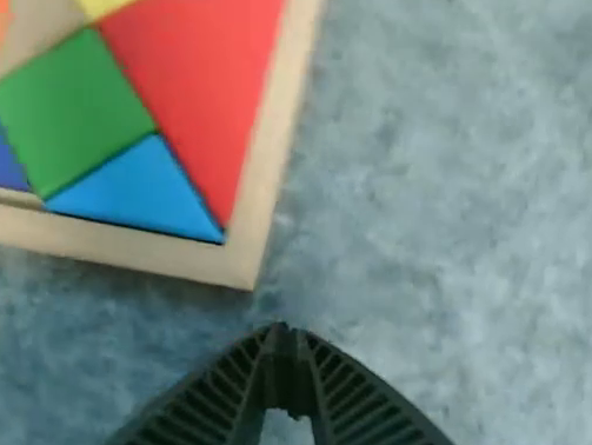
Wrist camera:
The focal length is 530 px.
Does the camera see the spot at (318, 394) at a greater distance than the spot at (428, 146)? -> no
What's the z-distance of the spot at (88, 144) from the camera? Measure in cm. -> 14.2 cm
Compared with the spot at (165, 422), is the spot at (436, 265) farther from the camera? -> yes
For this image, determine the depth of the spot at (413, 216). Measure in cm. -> 14.3 cm
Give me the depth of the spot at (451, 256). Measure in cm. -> 14.0 cm
